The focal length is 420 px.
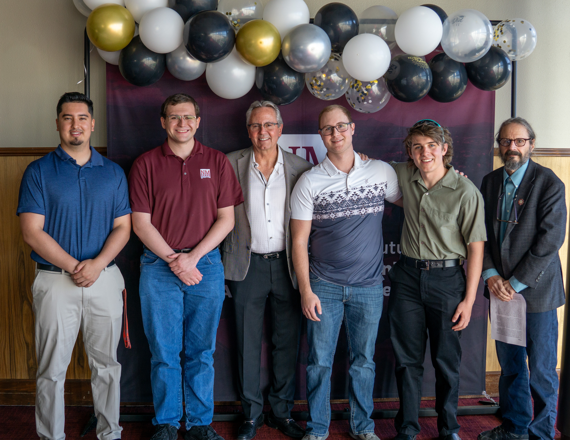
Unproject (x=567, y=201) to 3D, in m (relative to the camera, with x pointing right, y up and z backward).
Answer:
(2.13, 0.14, -3.14)

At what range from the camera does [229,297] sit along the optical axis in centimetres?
292

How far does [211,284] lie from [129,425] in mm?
1139

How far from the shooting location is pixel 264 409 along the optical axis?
9.53 ft

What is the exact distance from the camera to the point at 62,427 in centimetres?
228

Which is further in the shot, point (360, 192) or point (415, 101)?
point (415, 101)

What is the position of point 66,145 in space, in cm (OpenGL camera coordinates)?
(-121, 41, -230)

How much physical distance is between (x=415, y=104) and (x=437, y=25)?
545mm

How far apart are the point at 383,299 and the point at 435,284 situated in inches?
30.5

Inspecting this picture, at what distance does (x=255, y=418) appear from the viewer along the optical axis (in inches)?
103

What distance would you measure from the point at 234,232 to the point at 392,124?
1333mm

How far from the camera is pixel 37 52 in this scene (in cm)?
291

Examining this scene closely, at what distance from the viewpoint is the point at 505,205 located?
239 centimetres

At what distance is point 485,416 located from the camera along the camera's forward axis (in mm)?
2826

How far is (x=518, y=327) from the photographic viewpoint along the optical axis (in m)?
2.34

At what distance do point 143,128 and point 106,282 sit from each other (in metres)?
1.08

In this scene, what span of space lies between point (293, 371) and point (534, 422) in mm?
1382

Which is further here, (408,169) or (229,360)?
(229,360)

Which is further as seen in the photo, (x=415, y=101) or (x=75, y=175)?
(x=415, y=101)

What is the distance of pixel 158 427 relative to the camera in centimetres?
243

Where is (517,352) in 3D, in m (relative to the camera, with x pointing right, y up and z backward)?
(1.35, -0.77, -2.42)
